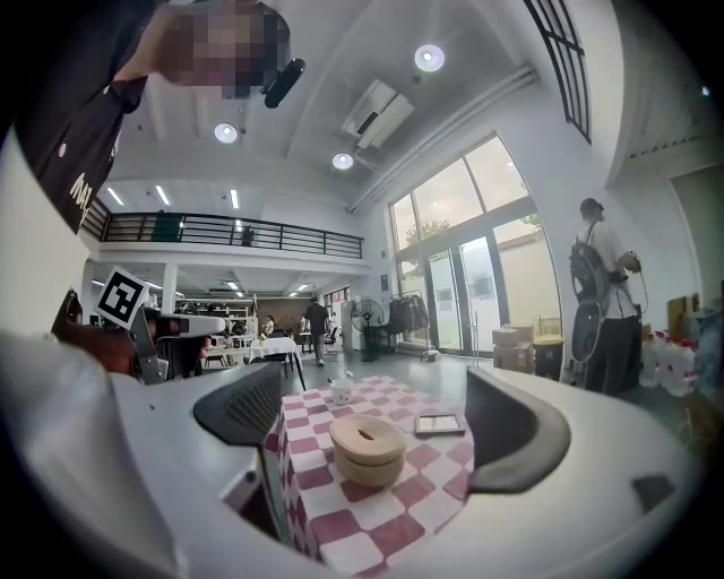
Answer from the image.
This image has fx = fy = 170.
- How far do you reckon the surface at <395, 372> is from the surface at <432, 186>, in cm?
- 431.0 cm
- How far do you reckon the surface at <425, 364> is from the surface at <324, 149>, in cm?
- 622.2 cm
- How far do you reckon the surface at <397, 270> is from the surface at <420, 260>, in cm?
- 81.8 cm
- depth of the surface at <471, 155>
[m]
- 2.836 m
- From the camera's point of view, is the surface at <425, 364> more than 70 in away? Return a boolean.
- true
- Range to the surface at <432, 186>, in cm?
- 375.3 cm
